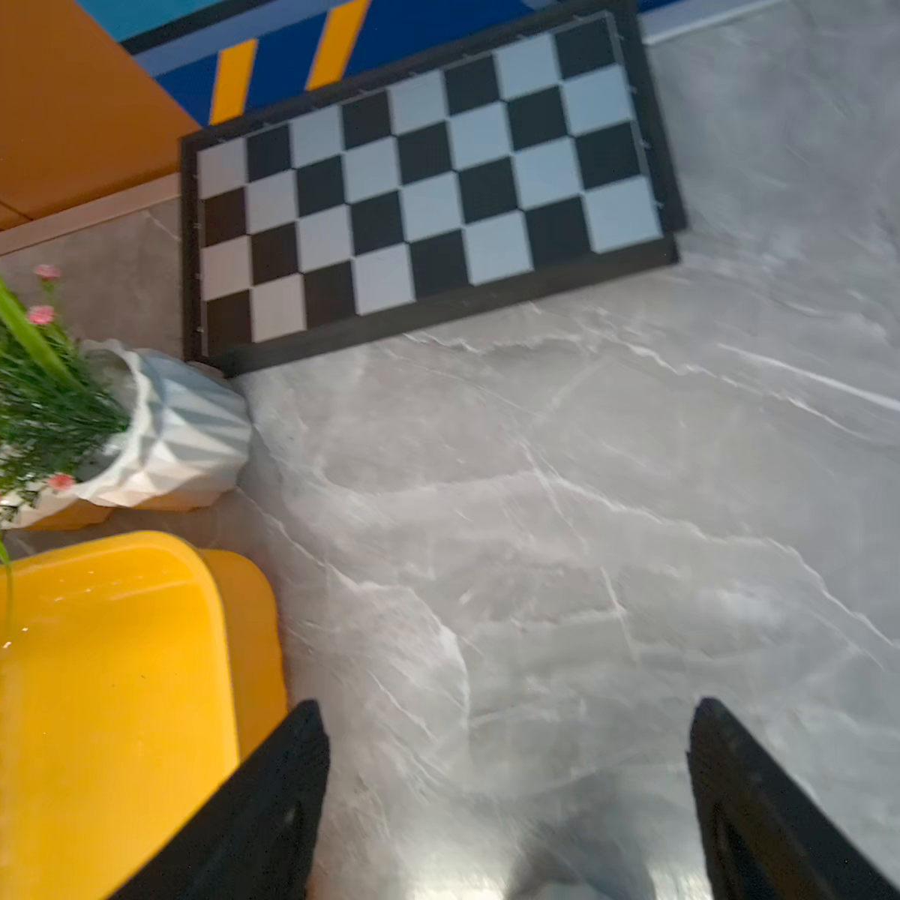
Query: Does the hand show up to the left of the shallow yellow plastic storage box at pixel (34,757) in the frame? (Y/N)
Result: N
Query: Which horizontal direction in the frame leads the black-and-grey checkered board at pixel (469,176) to the shallow yellow plastic storage box at pixel (34,757)?
Result: left
Query: I need the gripper to get away from the shallow yellow plastic storage box at pixel (34,757). In the image, should it go down or up?
Result: up
Query: For reaching the shallow yellow plastic storage box at pixel (34,757), does the black-and-grey checkered board at pixel (469,176) go up or down in the picture?
Result: down
